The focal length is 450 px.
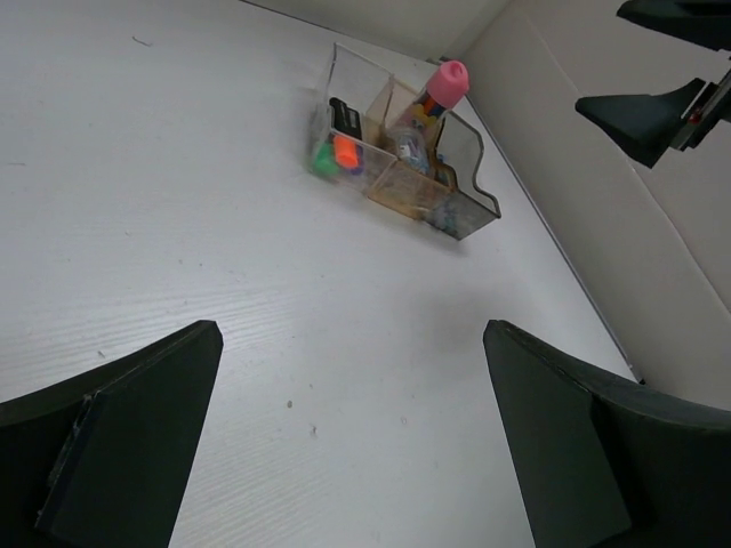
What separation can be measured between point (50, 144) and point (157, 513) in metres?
0.32

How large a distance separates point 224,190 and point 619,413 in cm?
37.5

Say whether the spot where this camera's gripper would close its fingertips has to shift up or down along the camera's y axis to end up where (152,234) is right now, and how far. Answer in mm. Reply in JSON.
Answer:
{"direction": "up", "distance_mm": 50}

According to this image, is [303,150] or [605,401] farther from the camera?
[303,150]

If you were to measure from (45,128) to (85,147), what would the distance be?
0.03 meters

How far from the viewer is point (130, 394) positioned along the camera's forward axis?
0.09 metres

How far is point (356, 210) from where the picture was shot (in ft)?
1.59

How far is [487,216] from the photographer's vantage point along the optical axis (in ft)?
1.74

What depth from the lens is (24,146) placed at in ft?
1.01

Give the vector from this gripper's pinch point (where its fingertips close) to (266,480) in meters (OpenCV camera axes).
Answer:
(-0.061, 0.116, 0.144)

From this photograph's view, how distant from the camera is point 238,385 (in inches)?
12.33

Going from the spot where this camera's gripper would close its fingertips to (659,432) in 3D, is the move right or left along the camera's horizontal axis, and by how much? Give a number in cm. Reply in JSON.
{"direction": "right", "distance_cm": 4.8}

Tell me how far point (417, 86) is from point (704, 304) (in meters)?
0.56

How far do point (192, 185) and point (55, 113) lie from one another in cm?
10.7

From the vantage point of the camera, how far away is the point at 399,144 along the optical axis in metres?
0.50

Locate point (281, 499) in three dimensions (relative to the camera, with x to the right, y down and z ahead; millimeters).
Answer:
(-58, 145, 293)

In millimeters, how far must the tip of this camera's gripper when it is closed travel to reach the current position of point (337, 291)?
263

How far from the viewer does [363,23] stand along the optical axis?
2.301 ft

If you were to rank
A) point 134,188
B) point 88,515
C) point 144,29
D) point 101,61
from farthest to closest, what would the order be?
point 144,29 → point 101,61 → point 134,188 → point 88,515

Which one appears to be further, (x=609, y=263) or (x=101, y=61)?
(x=609, y=263)

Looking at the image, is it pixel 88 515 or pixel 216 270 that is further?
pixel 216 270

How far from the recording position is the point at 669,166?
0.66 m

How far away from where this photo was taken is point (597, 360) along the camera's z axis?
2.087ft

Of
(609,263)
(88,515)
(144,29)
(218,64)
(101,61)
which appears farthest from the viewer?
(609,263)

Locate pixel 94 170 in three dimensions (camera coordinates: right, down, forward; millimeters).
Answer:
(-204, -82, 329)

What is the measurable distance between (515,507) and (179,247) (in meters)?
0.37

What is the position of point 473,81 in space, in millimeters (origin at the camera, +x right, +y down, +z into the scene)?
(207, -393, 878)
